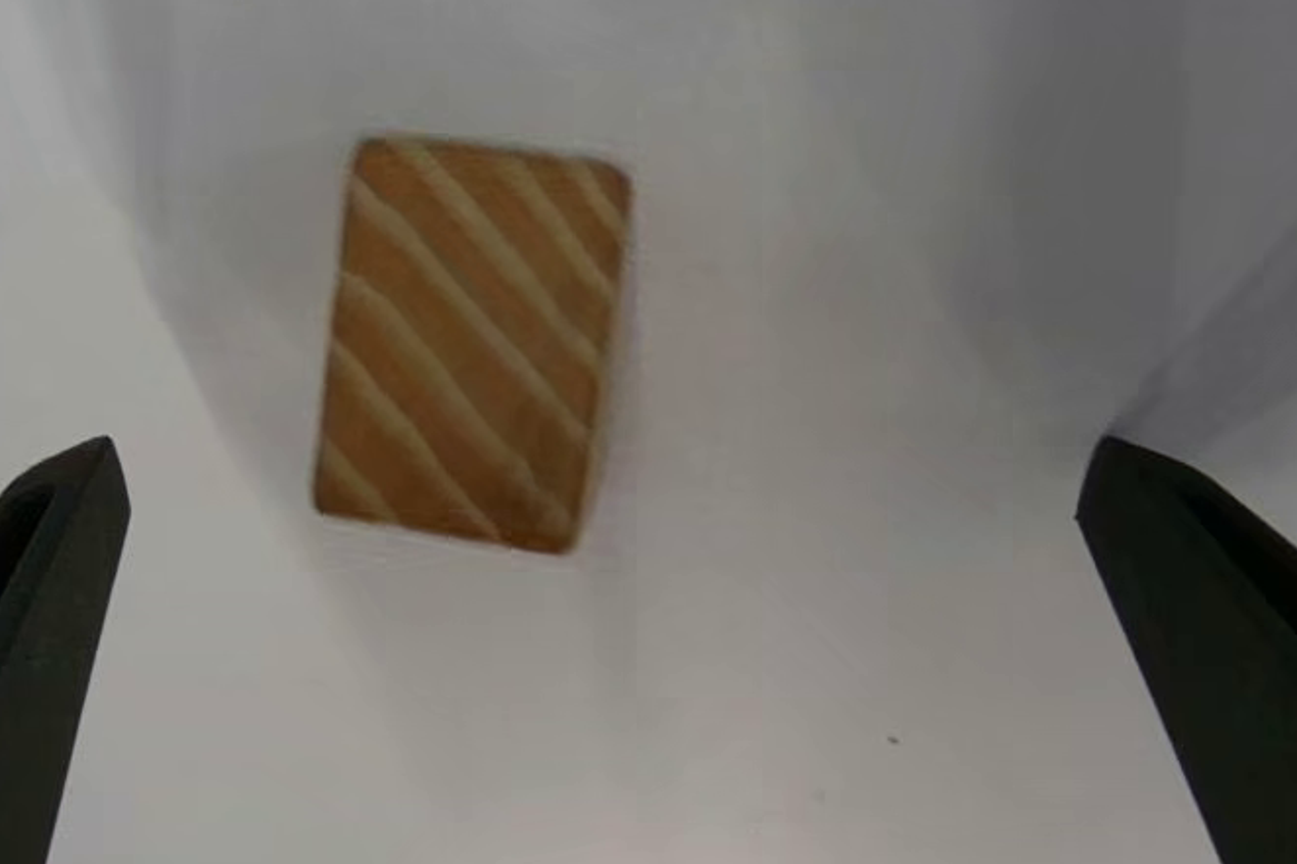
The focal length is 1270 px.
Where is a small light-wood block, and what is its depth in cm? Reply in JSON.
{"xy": [475, 345], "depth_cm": 11.5}
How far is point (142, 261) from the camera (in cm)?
13.6
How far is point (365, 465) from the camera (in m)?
0.12
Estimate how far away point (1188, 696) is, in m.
0.10
